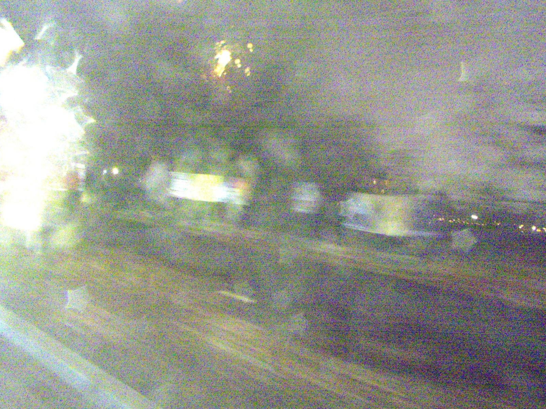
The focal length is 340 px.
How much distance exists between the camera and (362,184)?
10121 mm

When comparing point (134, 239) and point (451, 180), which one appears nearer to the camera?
point (451, 180)

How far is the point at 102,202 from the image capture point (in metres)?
14.3

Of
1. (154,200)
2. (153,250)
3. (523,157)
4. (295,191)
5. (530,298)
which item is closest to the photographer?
(295,191)

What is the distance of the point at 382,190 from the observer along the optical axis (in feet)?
26.4

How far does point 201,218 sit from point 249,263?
15.1 feet

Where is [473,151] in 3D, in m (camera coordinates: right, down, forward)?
(4.53, -1.15, 7.45)

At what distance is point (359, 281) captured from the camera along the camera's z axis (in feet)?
24.6

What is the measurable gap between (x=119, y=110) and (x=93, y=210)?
437cm

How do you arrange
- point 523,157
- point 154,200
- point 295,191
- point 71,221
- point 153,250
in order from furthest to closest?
1. point 154,200
2. point 71,221
3. point 523,157
4. point 153,250
5. point 295,191

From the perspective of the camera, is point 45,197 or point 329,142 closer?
point 45,197

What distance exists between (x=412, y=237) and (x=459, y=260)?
3.45 ft

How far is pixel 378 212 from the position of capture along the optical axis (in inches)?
302

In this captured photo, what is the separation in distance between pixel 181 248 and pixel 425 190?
5.79m

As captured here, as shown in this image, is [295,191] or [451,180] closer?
[295,191]

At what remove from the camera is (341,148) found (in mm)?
9324

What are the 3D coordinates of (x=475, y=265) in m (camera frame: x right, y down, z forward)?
(4.21, 1.22, 6.79)

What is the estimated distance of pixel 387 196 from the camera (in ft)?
25.3

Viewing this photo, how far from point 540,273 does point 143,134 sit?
475 inches

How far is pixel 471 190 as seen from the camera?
7.39 metres

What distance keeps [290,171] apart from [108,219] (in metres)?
11.5

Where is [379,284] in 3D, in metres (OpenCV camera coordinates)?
(2.12, 1.55, 6.60)

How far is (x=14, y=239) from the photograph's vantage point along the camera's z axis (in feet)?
23.8
